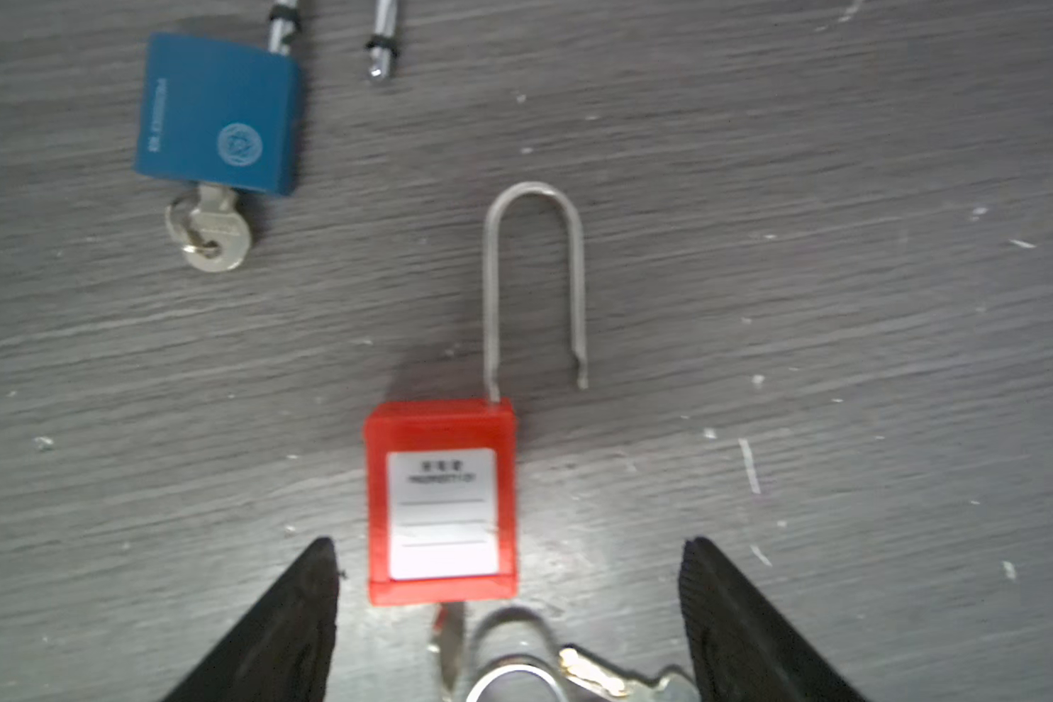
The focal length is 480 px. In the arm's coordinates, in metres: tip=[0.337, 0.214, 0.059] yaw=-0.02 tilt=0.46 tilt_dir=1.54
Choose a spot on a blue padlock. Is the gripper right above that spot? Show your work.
Blue padlock: at (220, 91)
Spot straight below the gripper: (508, 491)
Offset right in the picture ≈ -0.074 m
Offset up in the picture ≈ 0.098 m
Picture right, in the arm's axes = (cos(yaw), sin(yaw)) = (cos(-0.02), sin(-0.02)) = (1.000, -0.020)
Picture up, in the arm's axes = (-sin(yaw), cos(yaw)) = (0.020, 1.000)
Move = offset right × picture right + offset up × picture up = -0.074 × (1.000, -0.020) + 0.098 × (0.020, 1.000) = (-0.072, 0.099) m
Target = tip + move = (0.337, 0.214) + (-0.072, 0.099) = (0.265, 0.313) m
Length of the move = √((-0.072)² + 0.099²) = 0.122 m
Lined up (within 0.02 m)? 0.122 ≥ 0.02, so no
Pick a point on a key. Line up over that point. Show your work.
Key: at (210, 232)
Spot straight below the gripper: (508, 491)
Offset right in the picture ≈ -0.080 m
Offset up in the picture ≈ 0.064 m
Picture right, in the arm's axes = (cos(yaw), sin(yaw)) = (cos(-0.02), sin(-0.02)) = (1.000, -0.020)
Picture up, in the arm's axes = (-sin(yaw), cos(yaw)) = (0.020, 1.000)
Move = offset right × picture right + offset up × picture up = -0.080 × (1.000, -0.020) + 0.064 × (0.020, 1.000) = (-0.079, 0.066) m
Target = tip + move = (0.337, 0.214) + (-0.079, 0.066) = (0.258, 0.280) m
Length of the move = √((-0.079)² + 0.066²) = 0.103 m
Lined up before the move (within 0.02 m)? 0.103 ≥ 0.02, so no
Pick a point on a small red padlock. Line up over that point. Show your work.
Small red padlock: at (438, 445)
Spot straight below the gripper: (508, 491)
Offset right in the picture ≈ -0.018 m
Offset up in the picture ≈ 0.012 m
Picture right, in the arm's axes = (cos(yaw), sin(yaw)) = (cos(-0.02), sin(-0.02)) = (1.000, -0.020)
Picture up, in the arm's axes = (-sin(yaw), cos(yaw)) = (0.020, 1.000)
Move = offset right × picture right + offset up × picture up = -0.018 × (1.000, -0.020) + 0.012 × (0.020, 1.000) = (-0.018, 0.012) m
Target = tip + move = (0.337, 0.214) + (-0.018, 0.012) = (0.319, 0.226) m
Length of the move = √((-0.018)² + 0.012²) = 0.022 m
Lined up before the move (within 0.02 m)? 0.022 ≥ 0.02, so no
